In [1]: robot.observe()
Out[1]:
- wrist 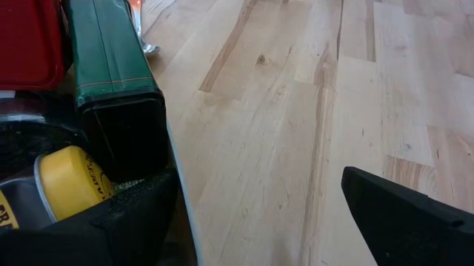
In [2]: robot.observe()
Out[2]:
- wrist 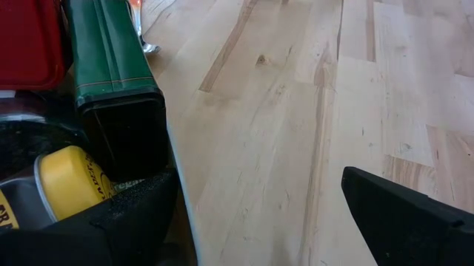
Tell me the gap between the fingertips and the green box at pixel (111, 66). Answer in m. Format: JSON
{"value_m": 0.074}
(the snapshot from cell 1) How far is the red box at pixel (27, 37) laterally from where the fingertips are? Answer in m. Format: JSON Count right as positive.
{"right_m": -0.083}
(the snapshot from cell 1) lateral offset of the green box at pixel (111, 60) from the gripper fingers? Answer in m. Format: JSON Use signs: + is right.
{"right_m": -0.055}
